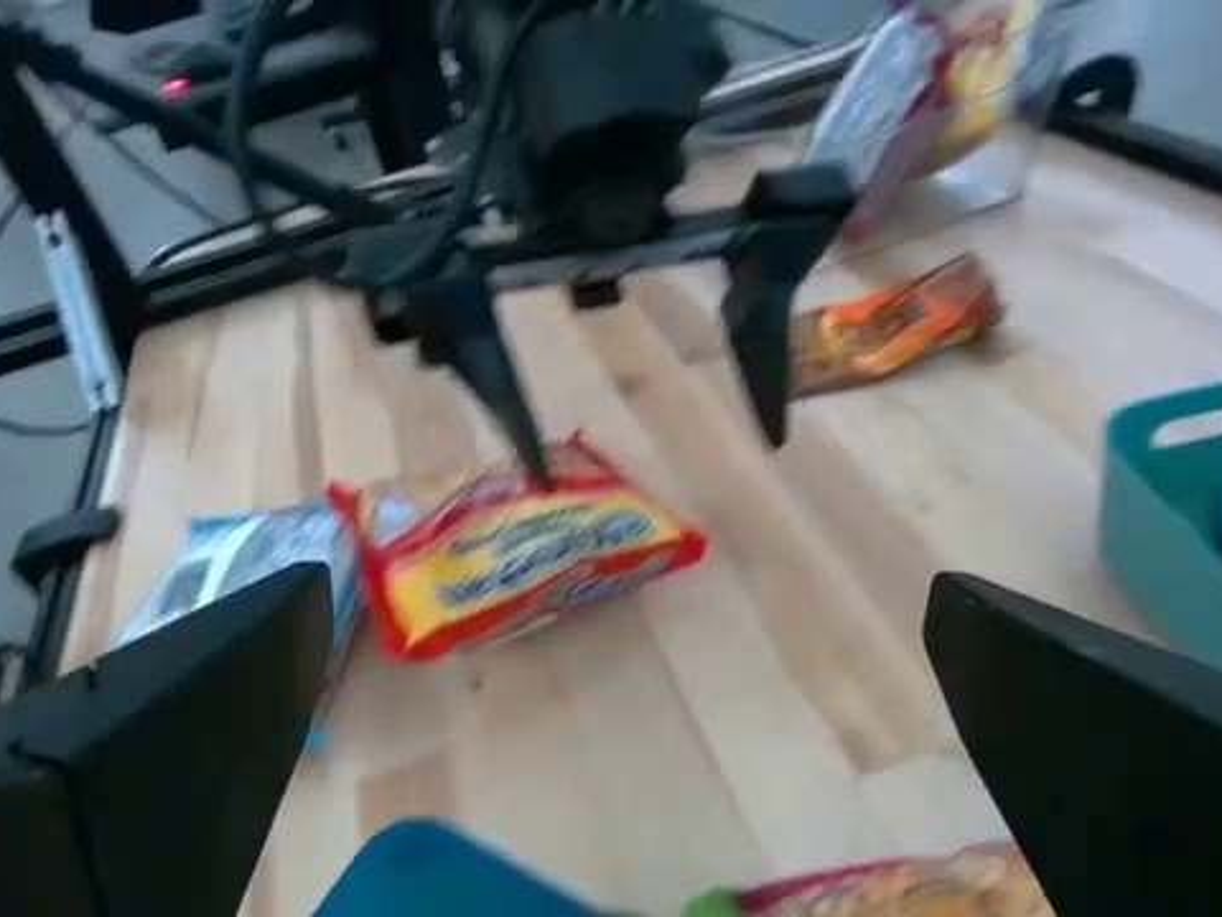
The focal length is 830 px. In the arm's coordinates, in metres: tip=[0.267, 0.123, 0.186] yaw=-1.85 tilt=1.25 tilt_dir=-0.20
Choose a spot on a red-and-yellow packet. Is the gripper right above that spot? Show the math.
Red-and-yellow packet: at (520, 561)
Going straight down, the gripper lands: below the picture
Offset right in the picture ≈ -0.061 m
Offset up in the picture ≈ 0.161 m
Picture right, in the arm's axes = (cos(yaw), sin(yaw)) = (cos(-1.85), sin(-1.85)) = (-0.276, -0.961)
Picture up, in the arm's axes = (-sin(yaw), cos(yaw)) = (0.961, -0.276)
Move = offset right * picture right + offset up * picture up = -0.061 * (-0.276, -0.961) + 0.161 * (0.961, -0.276) = (0.172, 0.014) m
Target = tip + move = (0.267, 0.123) + (0.172, 0.014) = (0.439, 0.137) m
Length of the move = sqrt(0.172^2 + 0.014^2) = 0.173 m
Lined up (within 0.02 m)? 0.173 >= 0.02, so no
